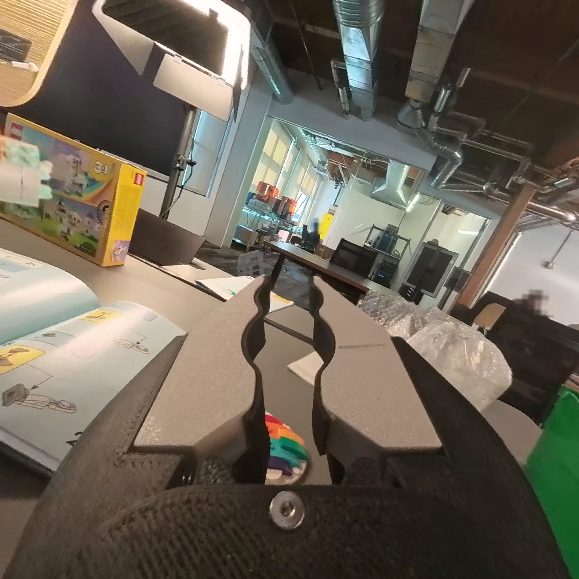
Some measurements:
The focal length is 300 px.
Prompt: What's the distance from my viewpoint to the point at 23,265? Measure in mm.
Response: 279 millimetres or so.

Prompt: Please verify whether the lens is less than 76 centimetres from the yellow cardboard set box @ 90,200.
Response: yes

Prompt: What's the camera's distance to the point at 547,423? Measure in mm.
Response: I'd say 325 millimetres.

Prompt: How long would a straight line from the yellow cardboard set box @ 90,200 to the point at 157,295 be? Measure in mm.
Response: Roughly 151 millimetres.

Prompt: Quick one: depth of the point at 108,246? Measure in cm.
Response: Estimated at 40.8 centimetres.

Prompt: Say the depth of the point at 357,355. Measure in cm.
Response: Roughly 8.6 centimetres from the viewpoint.

